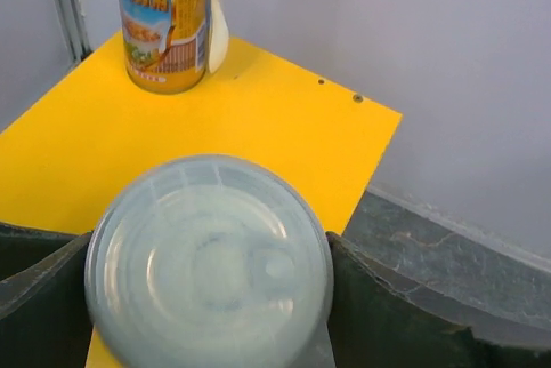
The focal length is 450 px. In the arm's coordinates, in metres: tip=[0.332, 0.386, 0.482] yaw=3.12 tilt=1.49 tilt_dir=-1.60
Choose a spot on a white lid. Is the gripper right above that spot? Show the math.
White lid: at (210, 274)
Spot straight below the gripper: (208, 245)
Gap right in the picture ~ -0.001 m
Gap up in the picture ~ -0.022 m
Picture right, in the arm's axes = (cos(yaw), sin(yaw)) = (cos(3.12), sin(3.12)) = (-1.000, 0.022)
Picture up, in the arm's axes = (-sin(yaw), cos(yaw)) = (-0.022, -1.000)
Move = gap right * picture right + gap up * picture up = -0.001 * (-1.000, 0.022) + (-0.022) * (-0.022, -1.000) = (0.001, 0.022) m
Target = tip + move = (0.332, 0.386) + (0.001, 0.022) = (0.333, 0.408) m
Length of the move = sqrt(0.001**2 + 0.022**2) = 0.022 m
Lined up (within 0.02 m)? 0.022 >= 0.02, so no
